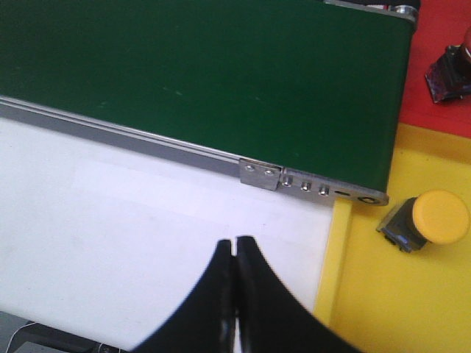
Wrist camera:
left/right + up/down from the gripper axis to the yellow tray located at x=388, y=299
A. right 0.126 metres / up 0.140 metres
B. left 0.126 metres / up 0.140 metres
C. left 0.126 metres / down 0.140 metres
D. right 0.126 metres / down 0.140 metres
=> D. right 0.126 metres / down 0.140 metres
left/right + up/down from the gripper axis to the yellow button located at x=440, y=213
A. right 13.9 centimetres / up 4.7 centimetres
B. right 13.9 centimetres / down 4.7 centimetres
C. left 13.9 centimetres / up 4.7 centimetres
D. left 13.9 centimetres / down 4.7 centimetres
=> B. right 13.9 centimetres / down 4.7 centimetres
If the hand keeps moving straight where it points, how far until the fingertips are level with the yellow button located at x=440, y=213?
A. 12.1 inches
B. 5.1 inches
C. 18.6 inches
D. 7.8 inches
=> B. 5.1 inches
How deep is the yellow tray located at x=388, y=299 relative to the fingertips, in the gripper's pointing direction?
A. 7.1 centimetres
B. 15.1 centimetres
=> B. 15.1 centimetres
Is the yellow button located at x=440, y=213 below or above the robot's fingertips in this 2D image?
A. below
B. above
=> B. above
